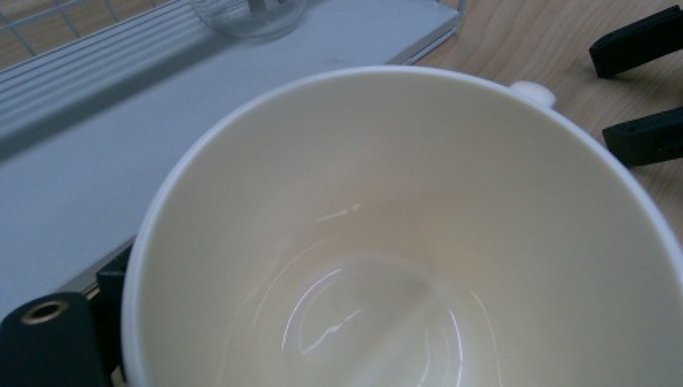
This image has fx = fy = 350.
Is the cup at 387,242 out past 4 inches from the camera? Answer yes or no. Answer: yes
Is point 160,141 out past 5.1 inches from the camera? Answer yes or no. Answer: yes
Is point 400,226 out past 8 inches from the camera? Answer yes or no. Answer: no
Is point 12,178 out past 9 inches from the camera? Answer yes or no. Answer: no
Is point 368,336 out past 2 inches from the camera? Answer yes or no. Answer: yes
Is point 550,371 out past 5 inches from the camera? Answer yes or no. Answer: no
